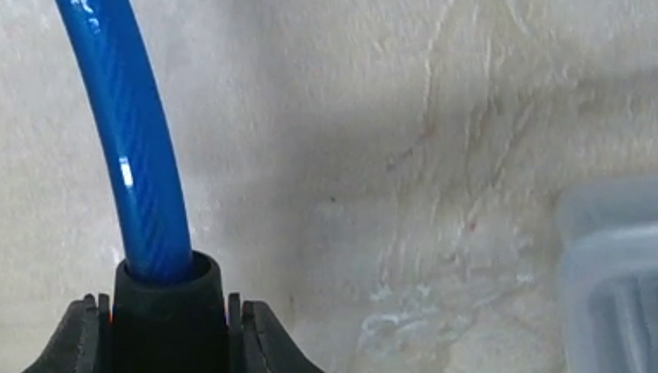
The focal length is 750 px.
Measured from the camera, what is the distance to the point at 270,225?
0.182 meters

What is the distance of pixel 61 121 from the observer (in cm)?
17.7

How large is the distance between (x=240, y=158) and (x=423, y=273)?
0.166 feet

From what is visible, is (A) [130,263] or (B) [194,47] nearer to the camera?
(A) [130,263]

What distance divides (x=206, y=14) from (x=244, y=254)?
0.060 m

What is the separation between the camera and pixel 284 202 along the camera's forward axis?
0.179m

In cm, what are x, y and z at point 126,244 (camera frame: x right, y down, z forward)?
(-3.6, 1.0, 13.1)

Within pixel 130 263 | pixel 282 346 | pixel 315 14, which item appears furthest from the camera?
pixel 315 14

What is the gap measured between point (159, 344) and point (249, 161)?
5.7cm

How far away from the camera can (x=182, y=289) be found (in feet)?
0.430

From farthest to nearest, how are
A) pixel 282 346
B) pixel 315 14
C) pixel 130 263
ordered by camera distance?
pixel 315 14
pixel 130 263
pixel 282 346

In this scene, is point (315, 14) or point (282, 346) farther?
point (315, 14)

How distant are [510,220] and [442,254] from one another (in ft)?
0.055

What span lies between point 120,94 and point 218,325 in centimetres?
4.6

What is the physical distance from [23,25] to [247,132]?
6.0cm

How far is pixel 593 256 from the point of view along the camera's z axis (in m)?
0.138

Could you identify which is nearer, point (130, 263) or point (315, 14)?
point (130, 263)

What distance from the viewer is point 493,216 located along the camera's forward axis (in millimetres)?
175

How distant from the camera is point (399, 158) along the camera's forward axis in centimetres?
17.2

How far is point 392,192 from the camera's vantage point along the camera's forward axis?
175 millimetres

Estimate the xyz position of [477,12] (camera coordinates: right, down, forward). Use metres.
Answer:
(0.029, -0.035, 0.158)

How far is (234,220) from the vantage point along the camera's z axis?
7.18 inches

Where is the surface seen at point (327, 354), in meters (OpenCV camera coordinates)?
(-0.001, 0.043, 0.194)
